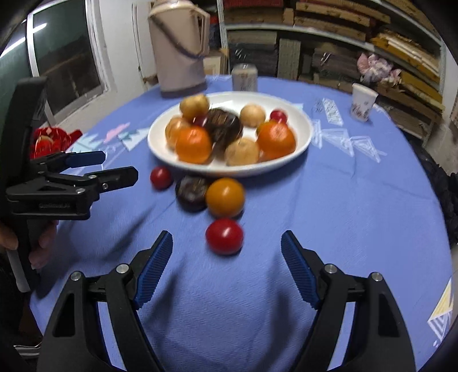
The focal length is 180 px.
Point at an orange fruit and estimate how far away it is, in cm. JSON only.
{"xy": [193, 146], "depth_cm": 19.9}
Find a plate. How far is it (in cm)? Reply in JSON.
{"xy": [232, 101], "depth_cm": 34.1}
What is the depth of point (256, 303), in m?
0.12
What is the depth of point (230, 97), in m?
0.34
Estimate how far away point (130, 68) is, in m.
1.07
